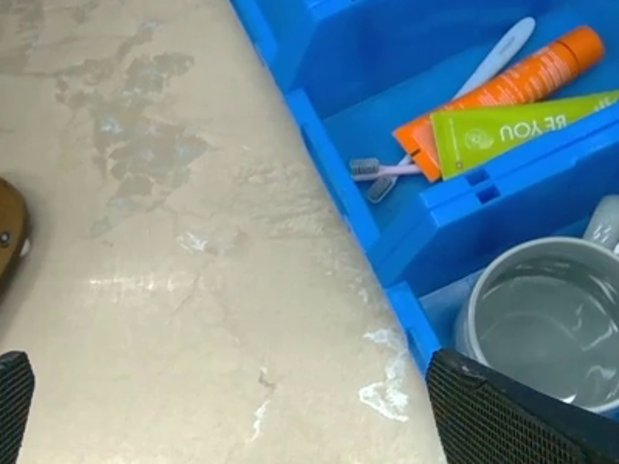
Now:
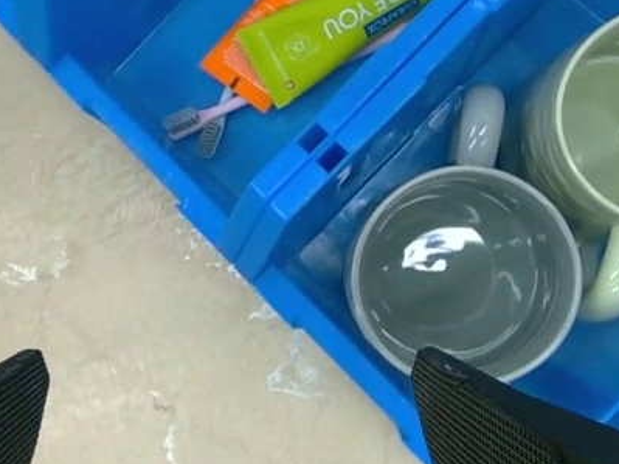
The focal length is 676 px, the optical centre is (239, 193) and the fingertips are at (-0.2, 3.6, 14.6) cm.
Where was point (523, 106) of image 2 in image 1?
out of view
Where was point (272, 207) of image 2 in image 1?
[431, 215]
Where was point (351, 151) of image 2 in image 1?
[504, 194]
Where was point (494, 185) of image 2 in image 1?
[604, 267]
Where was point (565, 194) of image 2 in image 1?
out of view
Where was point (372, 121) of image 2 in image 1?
[528, 178]
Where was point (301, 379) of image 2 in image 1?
[389, 400]
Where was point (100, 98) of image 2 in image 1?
[315, 126]
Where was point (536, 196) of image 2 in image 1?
out of view
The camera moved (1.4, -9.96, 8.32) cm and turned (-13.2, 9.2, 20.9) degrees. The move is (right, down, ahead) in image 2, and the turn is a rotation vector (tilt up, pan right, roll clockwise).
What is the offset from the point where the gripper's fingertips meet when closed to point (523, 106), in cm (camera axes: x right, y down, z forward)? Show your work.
In image 1: out of view, so can't triangulate
Depth by eye ≈ 31.4 cm
Right of the camera = (x - centre x) × depth / focal length = (523 - 239) × 31.4 / 676 = 13.2 cm
Down from the camera = (y - centre y) × depth / focal length = (106 - 193) × 31.4 / 676 = -4.0 cm
Offset = (right, down, depth) - fingertips = (13.2, -4.0, 31.4) - (-0.2, 3.6, 14.6) = (13.4, -7.6, 16.8) cm
Is that point where the fingertips would close? no
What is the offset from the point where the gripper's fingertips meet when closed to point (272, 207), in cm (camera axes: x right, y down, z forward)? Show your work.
In image 1: (431, 215)
Lens distortion: small
Corrected for the turn = (431, 215) rotated by (13.2, -9.2, -20.9) degrees = (291, 11)
Parallax in y = 11 - 207 = -196 px
Pixels from centre = 11 - 193 = -182 px
Depth = (focal length × move down - pixels from centre × move ahead) / parallax = (676 × (-9.96) - (-182) × 8.32) / (-196) = (-6732.96 - (-1514.24)) / (-196) = -5218.72 / (-196) = 26.6 cm
Right of the camera = (x - centre x) × depth / focal length = (272 - 239) × 26.6 / 676 = 1.3 cm
Down from the camera = (y - centre y) × depth / focal length = (207 - 193) × 26.6 / 676 = 0.6 cm
Offset = (right, down, depth) - fingertips = (1.3, 0.6, 26.6) - (-0.2, 3.6, 14.6) = (1.5, -3.0, 12.0) cm
Is that point where the fingertips would close? no
